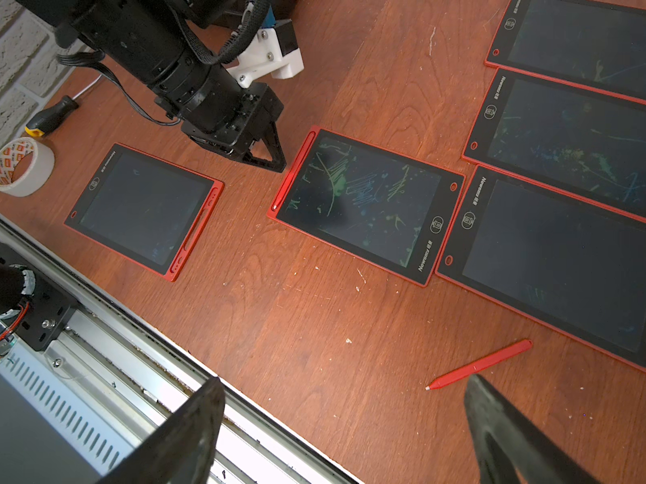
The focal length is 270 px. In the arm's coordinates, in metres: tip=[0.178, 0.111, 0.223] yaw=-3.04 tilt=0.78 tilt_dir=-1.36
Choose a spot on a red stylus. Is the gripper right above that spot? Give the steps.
Red stylus: at (479, 365)
Spot straight below the gripper: (372, 352)
Gap right in the image ≈ 0.110 m
Gap up in the image ≈ -0.010 m
Image right, in the arm's axes = (cos(yaw), sin(yaw)) = (cos(-3.04), sin(-3.04)) = (-0.995, -0.101)
Image up, in the arm's axes = (-sin(yaw), cos(yaw)) = (0.101, -0.995)
Move = gap right × image right + gap up × image up = 0.110 × (-0.995, -0.101) + (-0.010) × (0.101, -0.995) = (-0.110, -0.001) m
Goal = tip + move = (0.178, 0.111) + (-0.110, -0.001) = (0.068, 0.110) m
Distance to move = √((-0.110)² + (-0.001)²) = 0.110 m
Lined up (within 0.02 m)? 0.110 ≥ 0.02, so no
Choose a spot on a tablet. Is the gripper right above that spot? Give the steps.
Tablet: at (363, 197)
Spot straight below the gripper: (372, 352)
Gap right in the image ≈ -0.009 m
Gap up in the image ≈ 0.172 m
Image right, in the arm's axes = (cos(yaw), sin(yaw)) = (cos(-3.04), sin(-3.04)) = (-0.995, -0.101)
Image up, in the arm's axes = (-sin(yaw), cos(yaw)) = (0.101, -0.995)
Move = gap right × image right + gap up × image up = -0.009 × (-0.995, -0.101) + 0.172 × (0.101, -0.995) = (0.026, -0.170) m
Goal = tip + move = (0.178, 0.111) + (0.026, -0.170) = (0.204, -0.059) m
Distance to move = √(0.026² + (-0.170)²) = 0.172 m
Lined up (within 0.02 m)? 0.172 ≥ 0.02, so no
